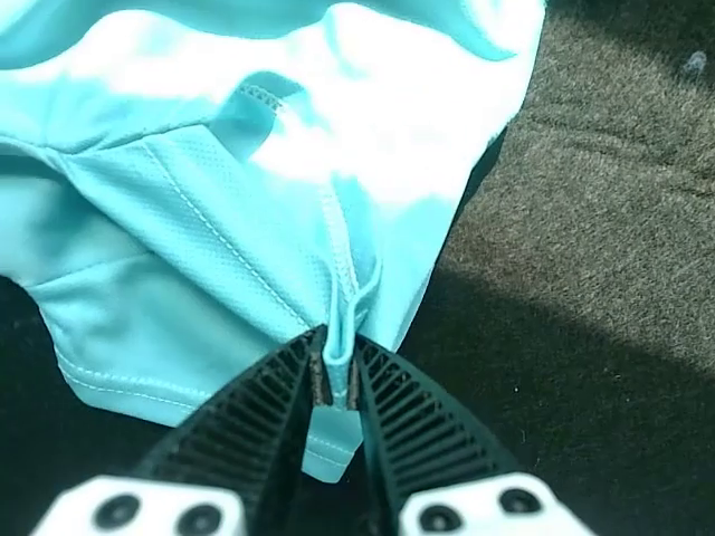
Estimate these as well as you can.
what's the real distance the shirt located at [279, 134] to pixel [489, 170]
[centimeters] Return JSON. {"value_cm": 7.8}
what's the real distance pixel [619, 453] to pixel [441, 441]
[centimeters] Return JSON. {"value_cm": 15.9}
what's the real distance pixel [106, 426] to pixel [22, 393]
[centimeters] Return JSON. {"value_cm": 3.4}
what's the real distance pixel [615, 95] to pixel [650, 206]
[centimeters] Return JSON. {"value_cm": 4.4}
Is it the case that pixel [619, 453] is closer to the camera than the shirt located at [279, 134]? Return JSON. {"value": false}
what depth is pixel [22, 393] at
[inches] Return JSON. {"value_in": 7.7}
